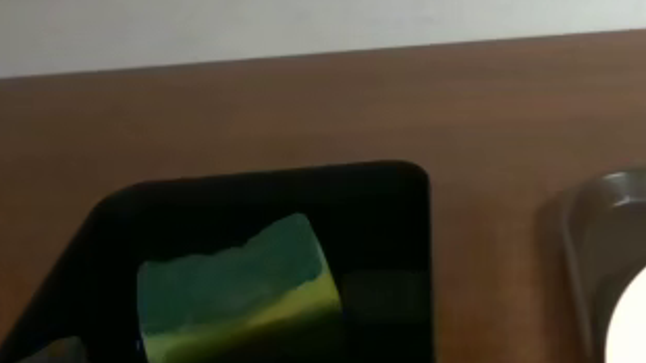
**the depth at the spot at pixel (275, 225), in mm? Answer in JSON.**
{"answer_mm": 370}

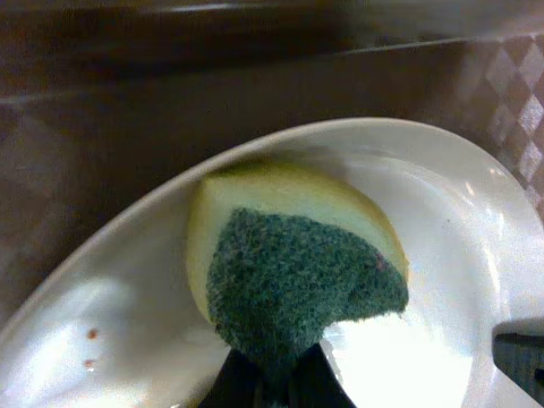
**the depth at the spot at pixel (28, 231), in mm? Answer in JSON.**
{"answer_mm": 80}

